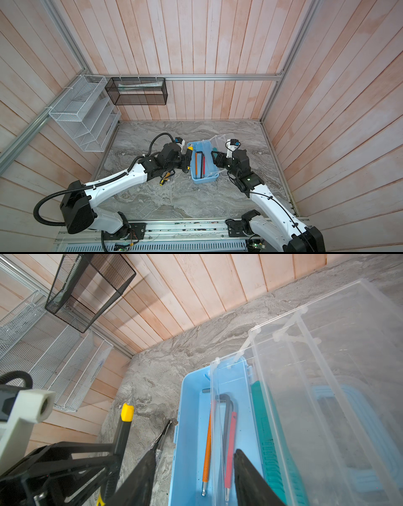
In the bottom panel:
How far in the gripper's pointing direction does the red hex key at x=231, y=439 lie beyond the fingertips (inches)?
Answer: About 5.2 inches.
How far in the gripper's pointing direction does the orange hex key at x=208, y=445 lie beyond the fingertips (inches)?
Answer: About 5.6 inches.
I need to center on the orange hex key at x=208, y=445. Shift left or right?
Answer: Hmm, right.
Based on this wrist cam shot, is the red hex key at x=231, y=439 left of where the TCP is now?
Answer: No
